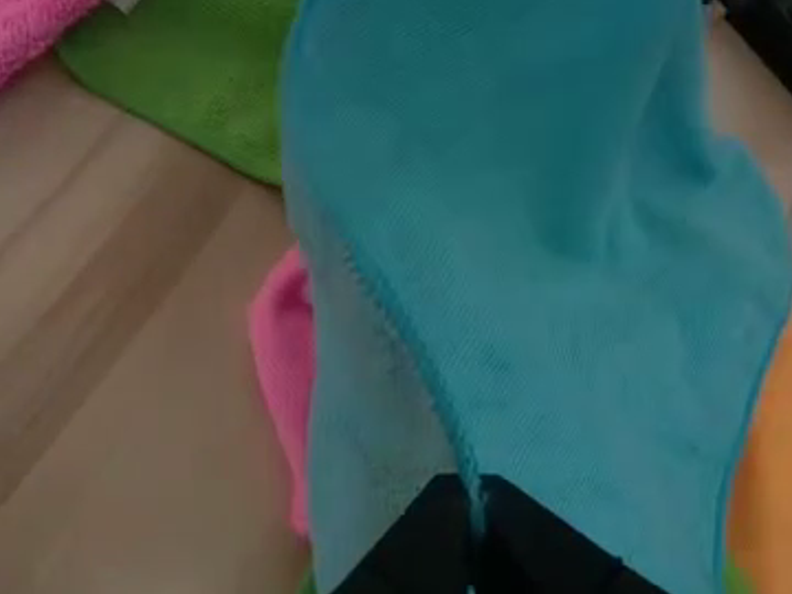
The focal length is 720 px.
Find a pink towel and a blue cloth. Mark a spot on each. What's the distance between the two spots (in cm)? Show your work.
Pink towel: pixel (280, 309), depth ≈ 26.5 cm
Blue cloth: pixel (577, 269), depth ≈ 31.3 cm
Offset in the image plane ≈ 12.4 cm
Depth offset = 31.3 - 26.5 = 4.8 cm
Straight-line distance = sqrt(offset in the image plane^2 + depth offset^2) = sqrt(12.4^2 + 4.8^2) = 13.3 cm
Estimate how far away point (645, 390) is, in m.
0.323
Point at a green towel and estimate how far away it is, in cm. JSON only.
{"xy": [177, 60], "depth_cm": 26.2}
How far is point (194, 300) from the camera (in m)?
0.260
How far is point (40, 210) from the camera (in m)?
0.241
